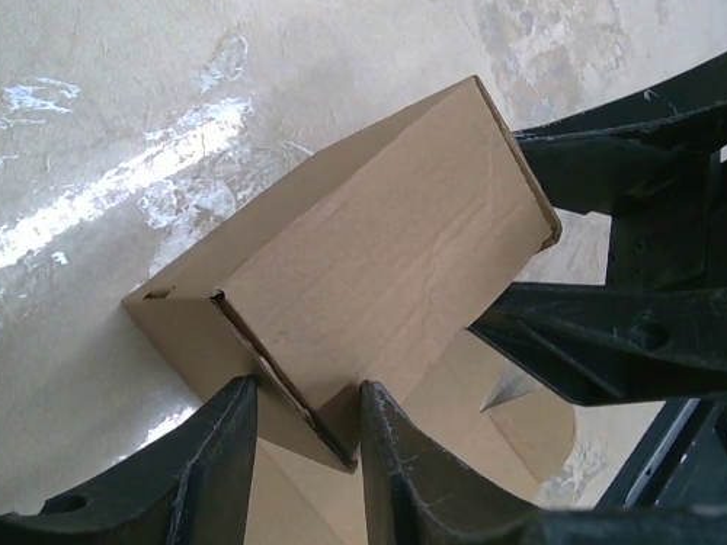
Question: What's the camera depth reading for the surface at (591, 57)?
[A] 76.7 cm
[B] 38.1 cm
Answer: [B]

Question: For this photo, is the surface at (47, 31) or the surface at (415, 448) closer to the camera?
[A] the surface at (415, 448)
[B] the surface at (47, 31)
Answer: [A]

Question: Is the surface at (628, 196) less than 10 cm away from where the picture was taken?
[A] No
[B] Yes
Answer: [A]

